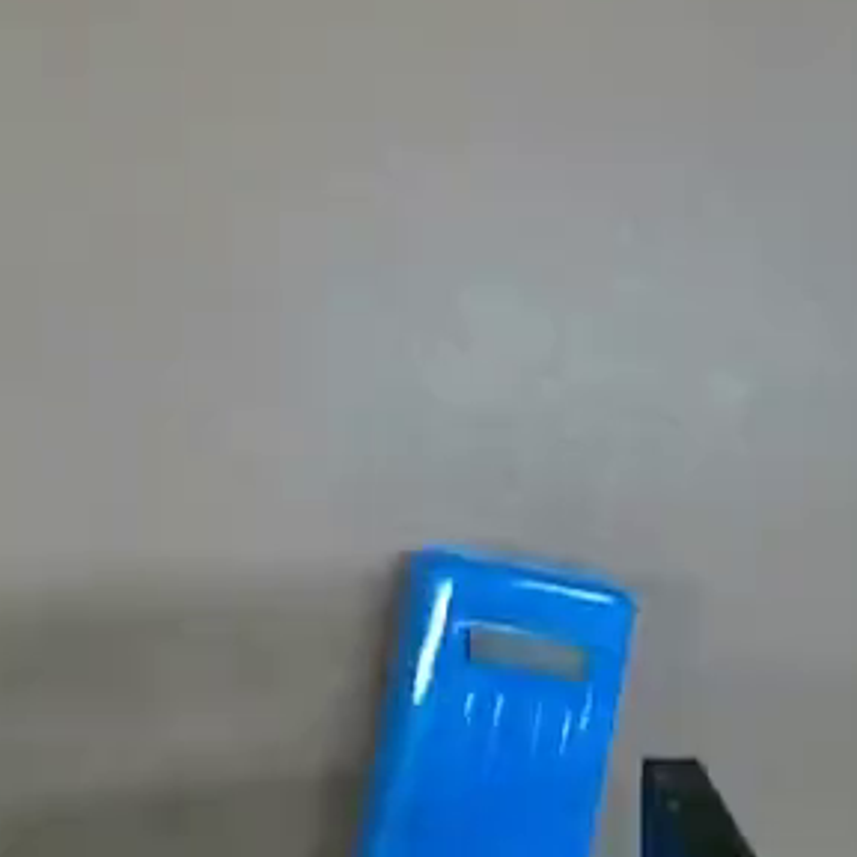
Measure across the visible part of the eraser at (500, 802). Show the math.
Physical size ~ 5.5 cm
Opposite edges: (366, 779), (597, 820)
Size in the image = sqrt((597 - 366)**2 + (820 - 779)**2) = 235 px
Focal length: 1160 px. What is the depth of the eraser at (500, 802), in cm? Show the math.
Distance = focal length * physical size / size in the image = 1160 * 5.5 / 235 = 27.1 cm
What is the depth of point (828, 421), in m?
0.31
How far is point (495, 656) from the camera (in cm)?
27.3
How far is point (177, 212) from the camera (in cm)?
31.3
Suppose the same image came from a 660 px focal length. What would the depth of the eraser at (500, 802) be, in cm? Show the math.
Distance = focal length * physical size / size in the image = 660 * 5.5 / 235 = 15.4 cm
